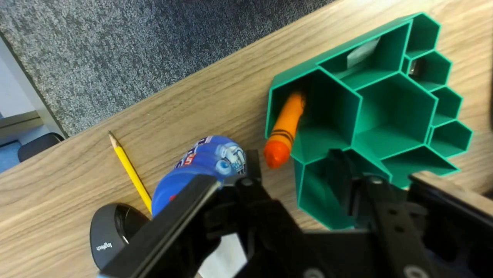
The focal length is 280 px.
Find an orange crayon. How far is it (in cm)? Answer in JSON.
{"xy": [285, 127], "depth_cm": 17.2}
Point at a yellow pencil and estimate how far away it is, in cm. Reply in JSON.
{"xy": [130, 170], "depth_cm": 29.4}
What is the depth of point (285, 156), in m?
0.16
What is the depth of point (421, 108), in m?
0.20
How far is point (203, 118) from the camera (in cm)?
27.3
